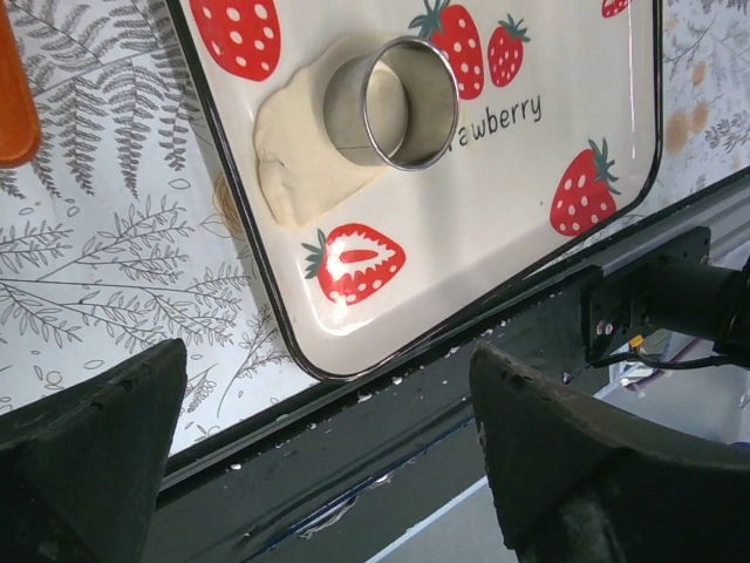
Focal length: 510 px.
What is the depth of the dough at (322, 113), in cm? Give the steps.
Actual size ≈ 8.0 cm
Endpoints: (319, 214), (325, 53)
Apparent size = √((325 - 319)² + (214 - 53)²) = 161 px
Depth = focal length · actual size / apparent size = 510 · 8.0 / 161 = 25.3 cm
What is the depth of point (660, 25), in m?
0.39
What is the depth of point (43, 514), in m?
0.08
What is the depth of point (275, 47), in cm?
23.6
